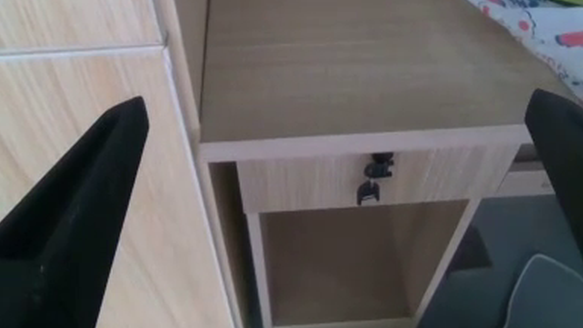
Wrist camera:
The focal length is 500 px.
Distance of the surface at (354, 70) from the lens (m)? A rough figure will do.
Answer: The camera is 0.52 m from the surface at (354, 70).
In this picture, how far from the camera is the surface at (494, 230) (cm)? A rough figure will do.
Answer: I'd estimate 118 cm.
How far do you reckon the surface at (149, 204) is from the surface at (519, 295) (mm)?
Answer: About 905 mm apart.
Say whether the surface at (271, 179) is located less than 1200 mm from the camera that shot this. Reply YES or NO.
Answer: YES
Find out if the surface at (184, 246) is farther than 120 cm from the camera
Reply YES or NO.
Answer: NO
